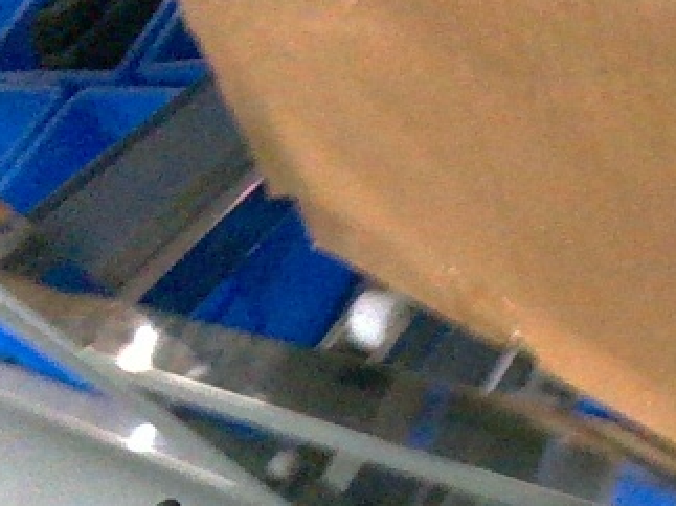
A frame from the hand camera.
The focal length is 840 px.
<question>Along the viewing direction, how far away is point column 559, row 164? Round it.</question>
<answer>22 cm</answer>
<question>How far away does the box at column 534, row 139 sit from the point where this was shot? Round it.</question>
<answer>23 cm</answer>
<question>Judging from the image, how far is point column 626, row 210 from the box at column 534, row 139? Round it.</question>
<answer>3 cm</answer>
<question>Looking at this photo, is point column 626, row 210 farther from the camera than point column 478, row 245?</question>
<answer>nope</answer>
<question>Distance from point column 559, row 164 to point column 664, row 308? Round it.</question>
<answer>5 cm</answer>
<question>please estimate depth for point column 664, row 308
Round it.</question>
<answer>23 cm</answer>
